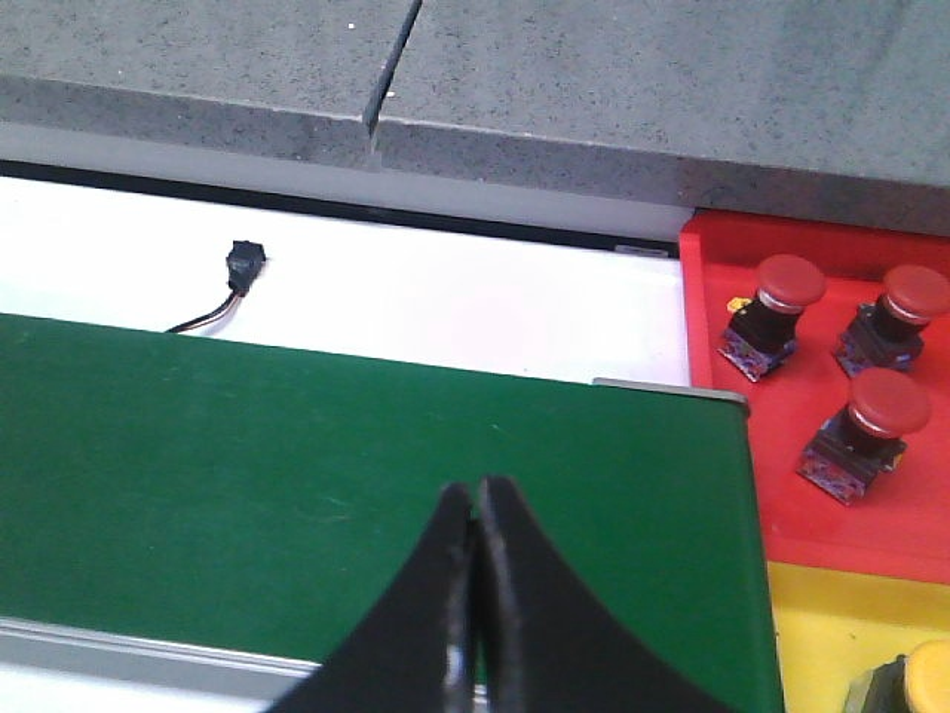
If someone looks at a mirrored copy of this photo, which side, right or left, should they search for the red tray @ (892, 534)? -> left
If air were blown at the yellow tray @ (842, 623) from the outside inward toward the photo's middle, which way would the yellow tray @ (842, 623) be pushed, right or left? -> left
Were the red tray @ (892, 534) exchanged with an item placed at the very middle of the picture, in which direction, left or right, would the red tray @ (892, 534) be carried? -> left
